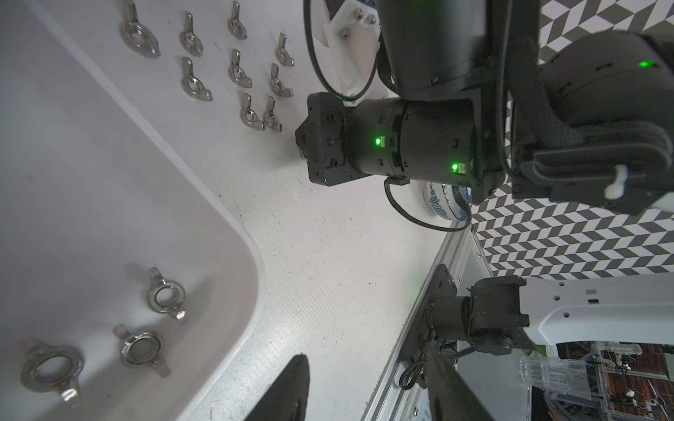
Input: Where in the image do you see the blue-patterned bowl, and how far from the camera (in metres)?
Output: (443, 204), 0.403 m
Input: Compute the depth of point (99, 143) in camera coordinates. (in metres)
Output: About 0.154 m from the camera.
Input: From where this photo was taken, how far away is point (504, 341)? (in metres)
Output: Its depth is about 0.287 m.
